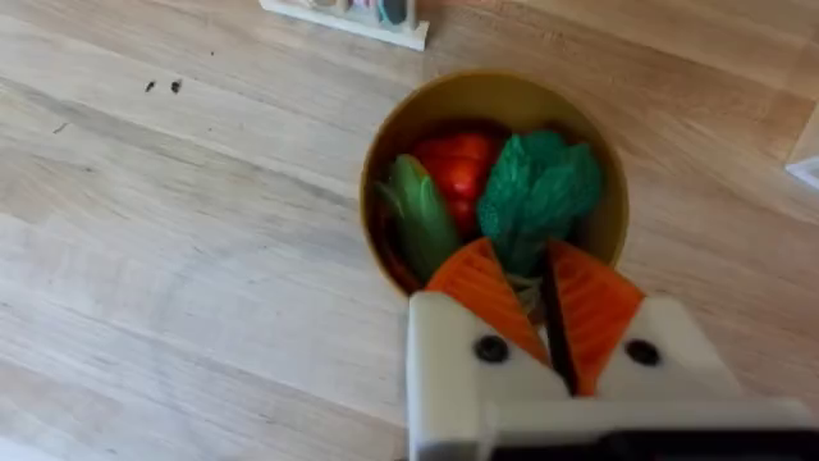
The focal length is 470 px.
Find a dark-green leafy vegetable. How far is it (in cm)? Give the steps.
Position in the image: (545, 192)
Edge pixels: (498, 159), (569, 228)
Size in the image = sqrt((569 - 498)^2 + (228 - 159)^2) = 99 px
Physical size ≈ 5.3 cm
Distance from the camera = focal length * physical size / size in the image = 470 * 5.3 / 99 = 25.2 cm
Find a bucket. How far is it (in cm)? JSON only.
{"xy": [373, 173], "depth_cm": 24.8}
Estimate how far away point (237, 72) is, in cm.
34.8
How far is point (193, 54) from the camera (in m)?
0.350
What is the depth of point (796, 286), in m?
0.333
